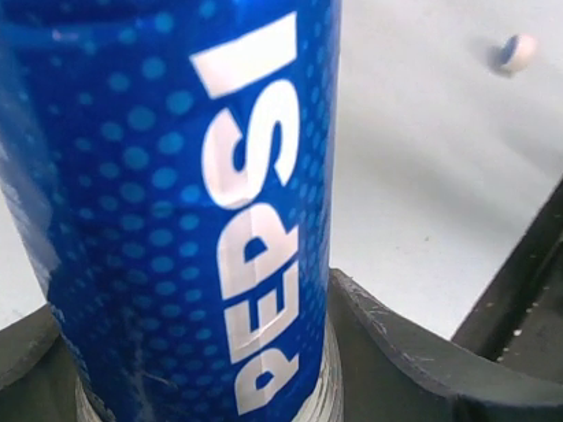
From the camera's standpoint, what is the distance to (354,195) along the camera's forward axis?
0.423 metres

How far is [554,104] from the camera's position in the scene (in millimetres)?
487

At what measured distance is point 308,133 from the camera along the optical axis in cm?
7.0

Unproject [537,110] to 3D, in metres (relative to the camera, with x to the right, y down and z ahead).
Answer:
(0.218, -0.086, 0.482)

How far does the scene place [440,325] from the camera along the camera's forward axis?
399mm

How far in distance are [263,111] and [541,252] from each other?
1.408ft

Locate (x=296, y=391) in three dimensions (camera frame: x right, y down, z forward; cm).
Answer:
(0.3, 3.2, 9.5)

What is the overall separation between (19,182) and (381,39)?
45.9 cm

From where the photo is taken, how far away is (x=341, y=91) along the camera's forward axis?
0.454 meters

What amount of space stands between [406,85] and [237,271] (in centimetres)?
42.8

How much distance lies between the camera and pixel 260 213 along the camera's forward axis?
0.222ft

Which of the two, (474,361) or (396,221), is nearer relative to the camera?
(474,361)

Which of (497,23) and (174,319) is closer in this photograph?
(174,319)

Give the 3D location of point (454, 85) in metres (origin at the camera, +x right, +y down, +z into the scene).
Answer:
(0.146, -0.107, 0.476)

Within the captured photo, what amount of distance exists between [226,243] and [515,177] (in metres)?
0.435

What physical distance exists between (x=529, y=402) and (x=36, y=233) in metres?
0.062

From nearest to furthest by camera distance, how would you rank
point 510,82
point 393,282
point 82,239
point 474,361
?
point 82,239, point 474,361, point 393,282, point 510,82

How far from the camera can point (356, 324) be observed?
0.108 m

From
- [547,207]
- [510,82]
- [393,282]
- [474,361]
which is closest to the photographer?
[474,361]

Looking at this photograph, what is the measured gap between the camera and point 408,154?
0.445 m

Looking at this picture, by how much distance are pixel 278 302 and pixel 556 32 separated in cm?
53.5

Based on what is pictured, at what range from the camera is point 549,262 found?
1.419 ft

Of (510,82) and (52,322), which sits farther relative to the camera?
(510,82)
